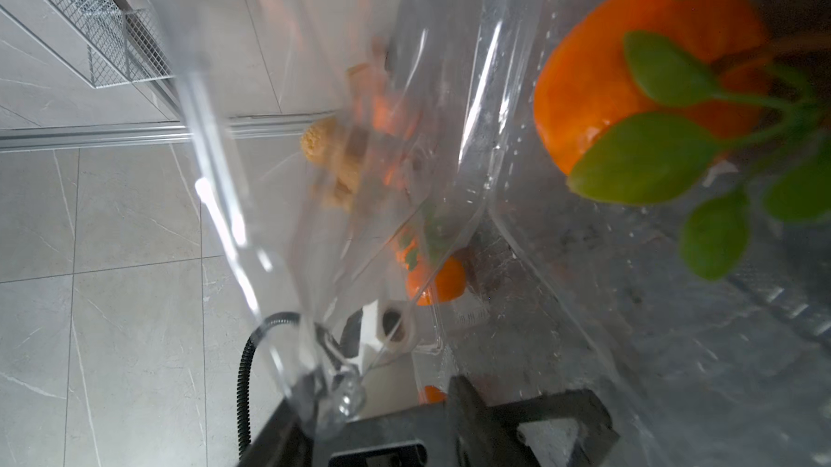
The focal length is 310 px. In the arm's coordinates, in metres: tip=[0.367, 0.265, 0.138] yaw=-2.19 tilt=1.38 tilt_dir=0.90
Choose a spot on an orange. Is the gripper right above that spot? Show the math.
Orange: pixel (588, 93)
Spot straight below the gripper: (715, 333)
Offset right in the image ~ -0.019 m
Offset up in the image ~ 0.078 m
Image right, in the arm's axes = (cos(yaw), sin(yaw)) = (cos(-2.19), sin(-2.19)) = (-0.580, -0.814)
Image up, in the arm's axes = (-sin(yaw), cos(yaw)) = (0.814, -0.580)
Move = offset right * image right + offset up * image up = -0.019 * (-0.580, -0.814) + 0.078 * (0.814, -0.580) = (0.075, -0.030) m
New position = tip + move = (0.367, 0.265) + (0.075, -0.030) = (0.442, 0.235) m
Distance to move = sqrt(0.075**2 + (-0.030)**2) = 0.081 m
Lined up (within 0.02 m)? 0.081 >= 0.02, so no
